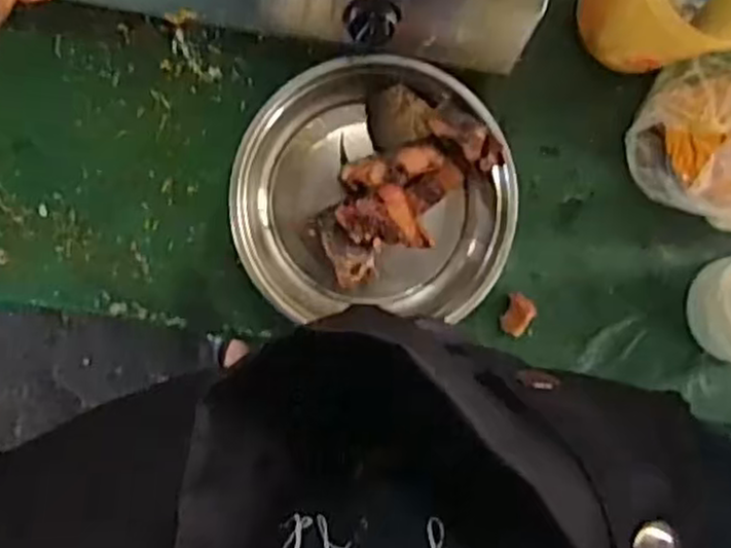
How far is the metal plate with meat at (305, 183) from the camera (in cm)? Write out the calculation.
Endpoints: (228, 189), (519, 189)
Actual size ≈ 26.4 cm
Size in pixels = 519 - 228 = 291 px
Focal length ≈ 760 px
Depth = focal length × actual size / size in pixels = 760 × 26.4 / 291 = 68.9 cm
